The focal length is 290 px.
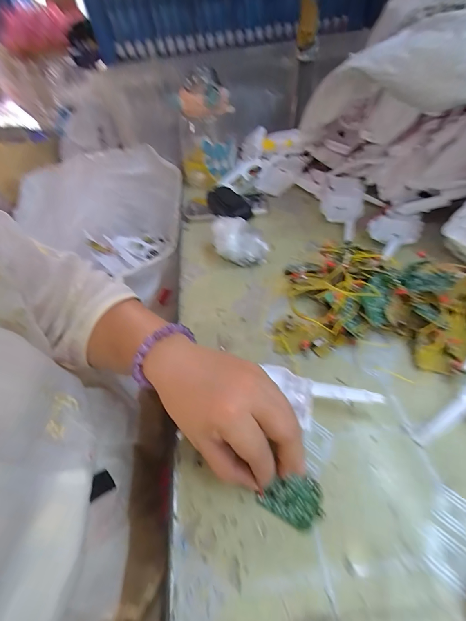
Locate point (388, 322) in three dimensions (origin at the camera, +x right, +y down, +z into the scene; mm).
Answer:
(163, 13, 303)

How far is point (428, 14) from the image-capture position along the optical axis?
1.021ft

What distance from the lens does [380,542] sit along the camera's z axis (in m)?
0.197

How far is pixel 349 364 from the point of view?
0.941 feet

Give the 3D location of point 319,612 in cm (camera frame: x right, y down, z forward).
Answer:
(5.2, 18.3, 17.4)

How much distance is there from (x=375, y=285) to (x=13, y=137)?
158.5 centimetres

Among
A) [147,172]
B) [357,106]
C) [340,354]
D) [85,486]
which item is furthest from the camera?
[147,172]

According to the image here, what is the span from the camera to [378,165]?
467 millimetres

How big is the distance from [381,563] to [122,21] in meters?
1.301

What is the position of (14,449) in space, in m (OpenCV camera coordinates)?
(-0.148, 0.094, 0.195)

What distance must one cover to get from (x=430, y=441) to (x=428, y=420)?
18mm

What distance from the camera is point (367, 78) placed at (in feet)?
1.143

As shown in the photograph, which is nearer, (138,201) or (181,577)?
(181,577)

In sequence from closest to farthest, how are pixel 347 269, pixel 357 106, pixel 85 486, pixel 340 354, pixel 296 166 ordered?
pixel 85 486 → pixel 340 354 → pixel 347 269 → pixel 357 106 → pixel 296 166

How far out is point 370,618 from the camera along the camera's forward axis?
0.562ft

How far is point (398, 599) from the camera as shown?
17.5 cm

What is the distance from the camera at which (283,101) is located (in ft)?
2.856

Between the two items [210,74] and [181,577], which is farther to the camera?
[210,74]

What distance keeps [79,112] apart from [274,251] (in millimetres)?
1186

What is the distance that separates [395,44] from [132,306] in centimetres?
41.3

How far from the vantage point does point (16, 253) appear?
24.4 centimetres

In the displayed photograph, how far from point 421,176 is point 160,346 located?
40.1 cm

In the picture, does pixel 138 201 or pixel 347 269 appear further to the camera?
pixel 138 201
